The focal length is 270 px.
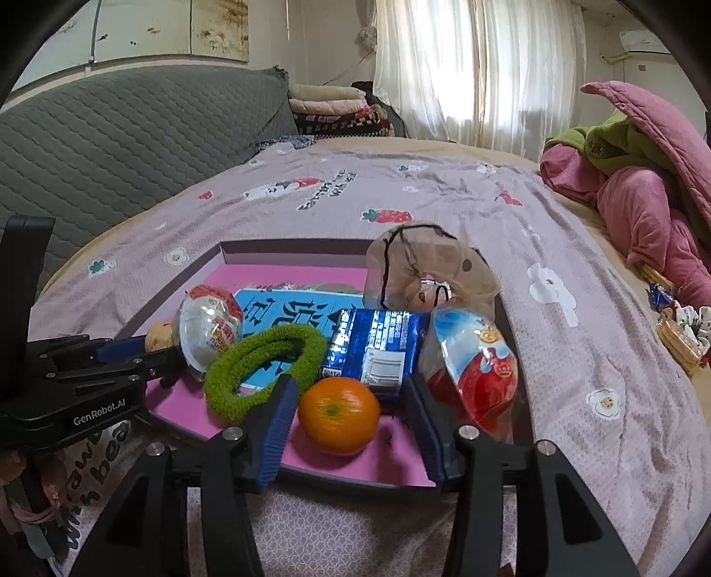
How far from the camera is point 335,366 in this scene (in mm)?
145

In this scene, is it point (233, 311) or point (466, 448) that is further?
point (233, 311)

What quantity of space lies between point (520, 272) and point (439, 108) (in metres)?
2.502

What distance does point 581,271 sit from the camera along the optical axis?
26.1 cm

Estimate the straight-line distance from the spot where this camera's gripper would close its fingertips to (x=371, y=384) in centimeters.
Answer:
1.1

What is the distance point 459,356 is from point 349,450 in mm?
66

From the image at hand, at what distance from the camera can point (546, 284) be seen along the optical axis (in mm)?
246

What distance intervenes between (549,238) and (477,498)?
0.422m

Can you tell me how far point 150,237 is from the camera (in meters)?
0.398

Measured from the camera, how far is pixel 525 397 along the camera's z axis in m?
0.116

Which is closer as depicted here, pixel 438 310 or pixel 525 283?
pixel 438 310

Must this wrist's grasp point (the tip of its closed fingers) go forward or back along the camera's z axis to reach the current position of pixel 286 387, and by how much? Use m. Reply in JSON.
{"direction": "back", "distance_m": 0.023}

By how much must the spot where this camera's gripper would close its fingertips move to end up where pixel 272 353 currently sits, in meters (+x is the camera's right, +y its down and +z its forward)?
(-0.056, -0.007, 0.048)

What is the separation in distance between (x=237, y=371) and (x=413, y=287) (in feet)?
0.400

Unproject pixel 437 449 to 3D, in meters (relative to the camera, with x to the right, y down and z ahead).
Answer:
(0.025, 0.040, 0.069)

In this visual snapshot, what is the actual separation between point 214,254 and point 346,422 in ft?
0.908

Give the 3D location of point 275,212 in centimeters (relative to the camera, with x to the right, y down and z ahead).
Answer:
(-13.2, -16.6, 42.8)

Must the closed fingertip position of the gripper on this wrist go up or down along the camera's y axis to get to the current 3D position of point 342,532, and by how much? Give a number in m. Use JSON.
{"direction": "down", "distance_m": 0.070}

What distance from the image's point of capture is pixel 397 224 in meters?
0.372

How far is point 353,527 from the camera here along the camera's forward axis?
0.101m

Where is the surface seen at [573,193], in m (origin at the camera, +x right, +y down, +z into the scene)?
(0.641, -0.341, 0.542)

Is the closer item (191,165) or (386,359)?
(386,359)

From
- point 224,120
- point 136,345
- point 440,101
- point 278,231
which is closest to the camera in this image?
point 136,345

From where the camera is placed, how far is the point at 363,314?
166 millimetres

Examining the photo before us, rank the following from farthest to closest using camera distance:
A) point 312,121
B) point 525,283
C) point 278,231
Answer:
point 312,121, point 278,231, point 525,283

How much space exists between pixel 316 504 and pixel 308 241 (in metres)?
0.246

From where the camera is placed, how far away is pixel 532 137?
1.819 m
